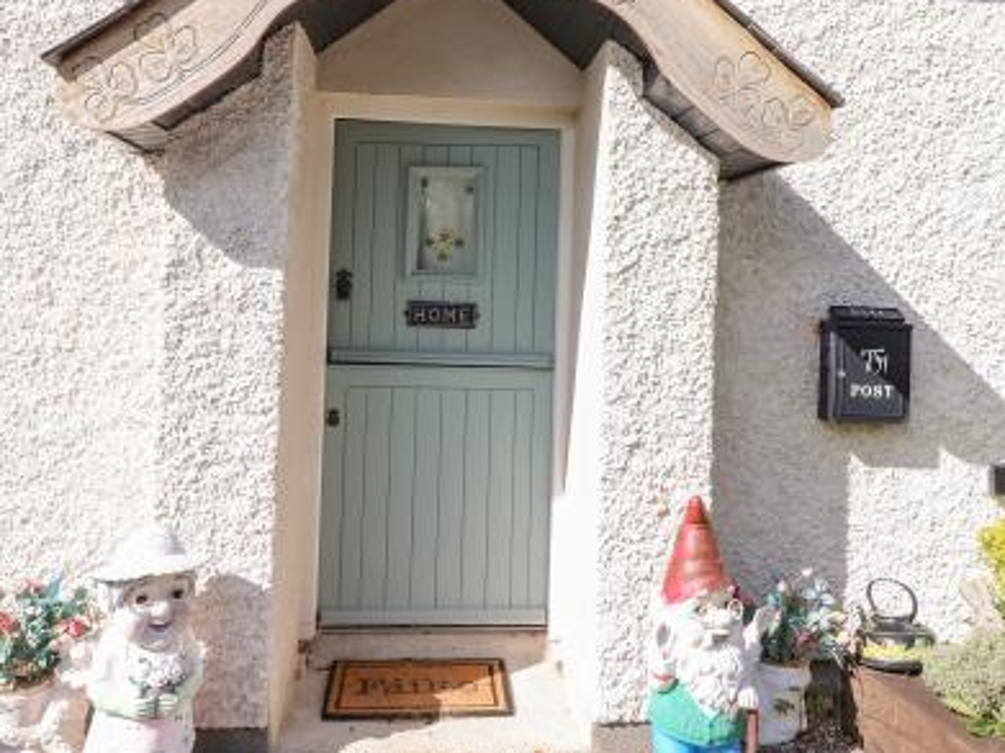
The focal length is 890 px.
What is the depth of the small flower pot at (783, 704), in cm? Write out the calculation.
Edge pixels: (784, 664), (778, 746)
True size ≈ 34.5 cm
Size in the image = √((784 - 778)² + (746 - 664)²) = 82 px
Distance = focal length × true size / size in the image = 890 × 34.5 / 82 = 374.5 cm
